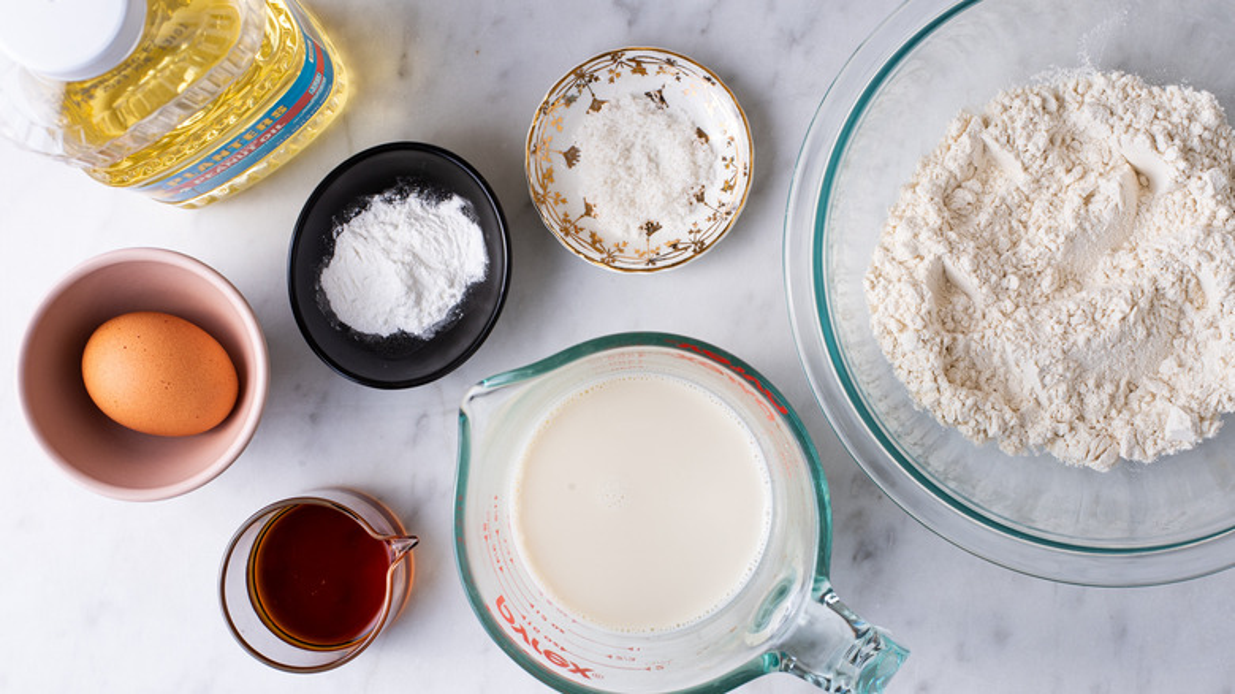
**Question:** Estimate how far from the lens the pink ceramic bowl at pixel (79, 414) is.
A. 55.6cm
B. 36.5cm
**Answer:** B

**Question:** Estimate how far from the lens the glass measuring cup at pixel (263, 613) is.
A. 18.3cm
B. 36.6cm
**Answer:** B

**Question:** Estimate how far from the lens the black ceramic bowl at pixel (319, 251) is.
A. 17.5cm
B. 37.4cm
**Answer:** B

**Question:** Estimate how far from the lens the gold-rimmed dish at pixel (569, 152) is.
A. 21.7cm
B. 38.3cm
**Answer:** B

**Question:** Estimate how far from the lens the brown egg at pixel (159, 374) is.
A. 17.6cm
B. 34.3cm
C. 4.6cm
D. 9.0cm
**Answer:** B

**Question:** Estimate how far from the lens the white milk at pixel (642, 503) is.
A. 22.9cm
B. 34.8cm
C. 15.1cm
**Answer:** B

